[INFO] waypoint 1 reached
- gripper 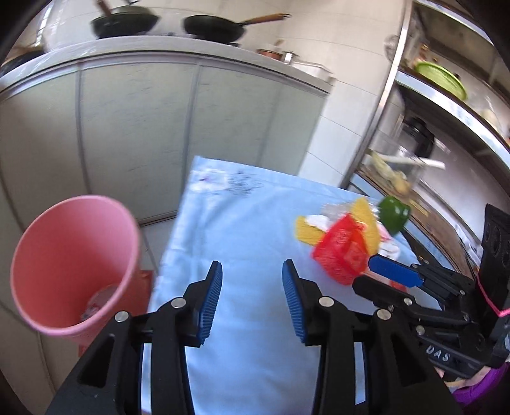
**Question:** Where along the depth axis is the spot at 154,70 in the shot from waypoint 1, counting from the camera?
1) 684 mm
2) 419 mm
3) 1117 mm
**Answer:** 2

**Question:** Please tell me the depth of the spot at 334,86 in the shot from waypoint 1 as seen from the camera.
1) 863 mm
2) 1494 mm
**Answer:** 1

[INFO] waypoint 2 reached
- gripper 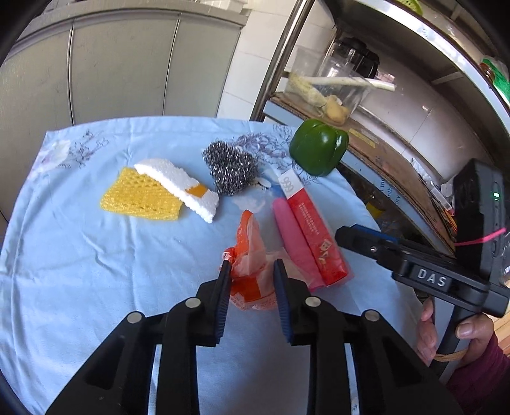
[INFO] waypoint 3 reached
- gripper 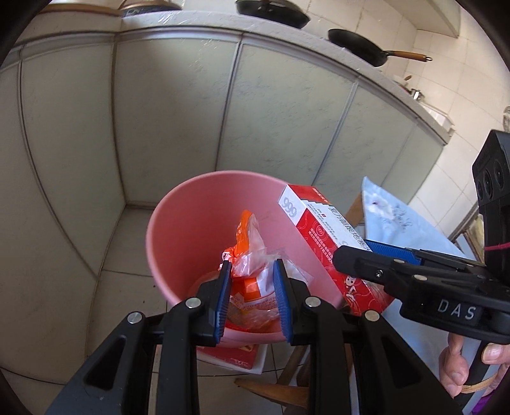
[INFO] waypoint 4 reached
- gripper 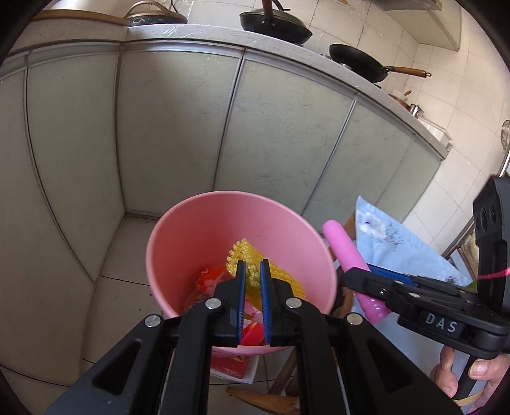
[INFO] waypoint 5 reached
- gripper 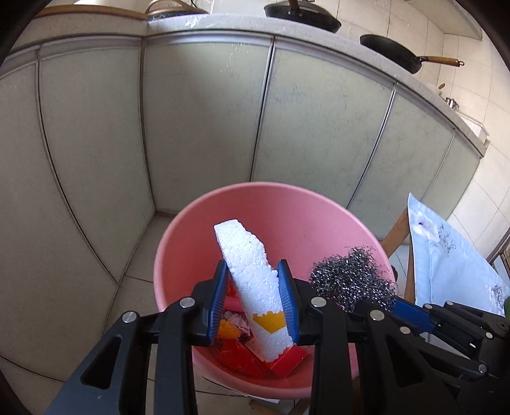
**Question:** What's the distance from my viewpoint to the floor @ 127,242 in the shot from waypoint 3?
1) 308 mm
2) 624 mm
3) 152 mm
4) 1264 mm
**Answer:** 2

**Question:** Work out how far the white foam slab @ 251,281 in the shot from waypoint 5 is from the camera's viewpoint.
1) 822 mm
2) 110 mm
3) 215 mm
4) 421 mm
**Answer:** 2

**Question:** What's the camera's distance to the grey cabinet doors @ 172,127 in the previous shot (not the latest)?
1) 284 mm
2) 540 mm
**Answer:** 2

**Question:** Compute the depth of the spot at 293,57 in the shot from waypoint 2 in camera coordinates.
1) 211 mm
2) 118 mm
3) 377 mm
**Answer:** 3

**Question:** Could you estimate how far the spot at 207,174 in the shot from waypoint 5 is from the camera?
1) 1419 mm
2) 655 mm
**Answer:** 2

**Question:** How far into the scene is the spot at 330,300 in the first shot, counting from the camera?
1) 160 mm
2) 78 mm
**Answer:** 2

